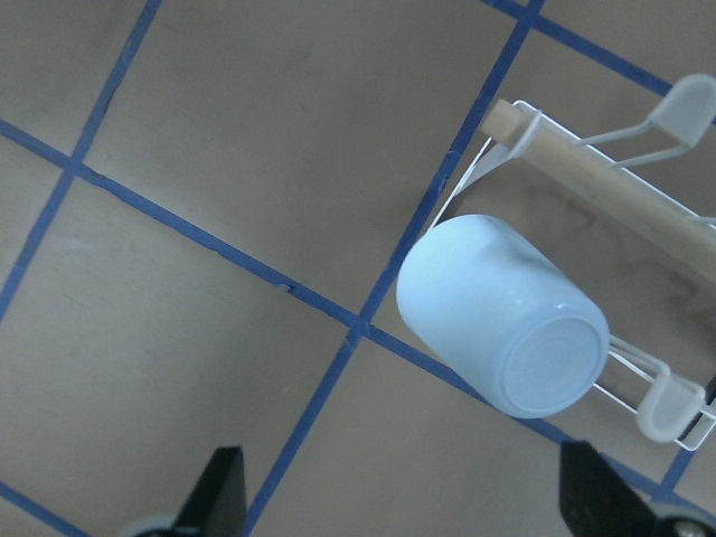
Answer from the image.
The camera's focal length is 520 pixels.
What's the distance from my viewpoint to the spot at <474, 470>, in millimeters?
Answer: 365
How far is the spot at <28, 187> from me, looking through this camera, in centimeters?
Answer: 38.0
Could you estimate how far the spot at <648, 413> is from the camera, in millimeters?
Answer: 206
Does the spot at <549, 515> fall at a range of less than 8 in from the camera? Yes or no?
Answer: No.
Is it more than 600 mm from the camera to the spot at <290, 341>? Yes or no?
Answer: No.
